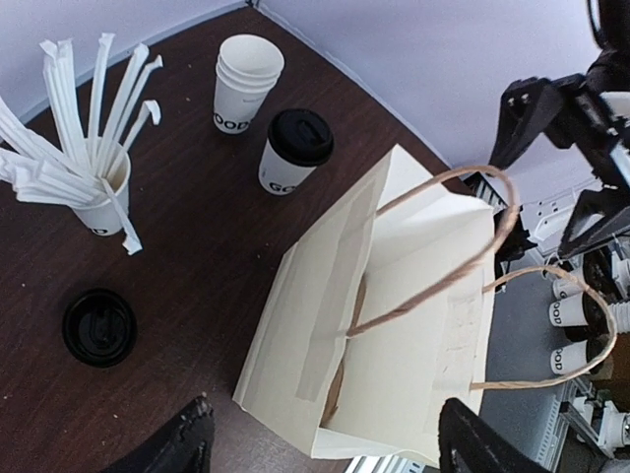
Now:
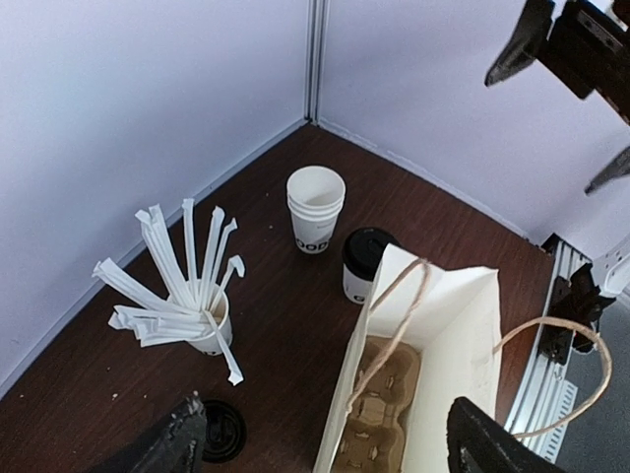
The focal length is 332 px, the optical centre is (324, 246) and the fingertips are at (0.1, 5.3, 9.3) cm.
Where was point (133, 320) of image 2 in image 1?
[12, 164]
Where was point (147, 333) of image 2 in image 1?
[27, 182]
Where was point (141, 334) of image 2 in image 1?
[19, 182]
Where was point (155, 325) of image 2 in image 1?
[38, 170]
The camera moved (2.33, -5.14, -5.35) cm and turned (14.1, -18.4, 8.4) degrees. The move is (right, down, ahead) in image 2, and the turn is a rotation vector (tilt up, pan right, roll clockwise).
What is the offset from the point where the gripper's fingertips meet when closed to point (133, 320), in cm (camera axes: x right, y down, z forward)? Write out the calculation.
In image 1: (12, 164)
Lens distortion: too large to triangulate
Depth by eye ~ 26.8 cm
Right of the camera ~ -17.7 cm
Down from the camera ~ 6.8 cm
From the fingertips = (right, down, depth) - fingertips = (-17.7, 6.8, 26.8) - (0.1, 5.3, 9.3) = (-17.8, 1.5, 17.5) cm
Between the fingers? no
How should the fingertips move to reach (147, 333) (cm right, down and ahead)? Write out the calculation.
In image 1: (27, 182)
Lens distortion: too large to triangulate
Depth by eye ~ 27.1 cm
Right of the camera ~ -16.4 cm
Down from the camera ~ 8.0 cm
From the fingertips = (right, down, depth) - fingertips = (-16.4, 8.0, 27.1) - (0.1, 5.3, 9.3) = (-16.5, 2.7, 17.8) cm
Between the fingers? no
